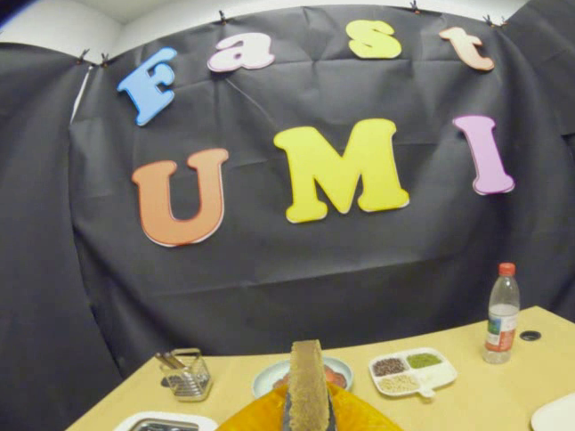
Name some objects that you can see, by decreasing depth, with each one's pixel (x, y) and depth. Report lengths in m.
yellow letter: [368, 155], 0.769 m
orange letter: [157, 221], 0.756 m
pink letter: [491, 177], 0.746 m
blue letter: [141, 85], 0.670 m
blue plate: [263, 382], 0.535 m
white divided tray: [423, 381], 0.464 m
plastic bottle: [504, 304], 0.451 m

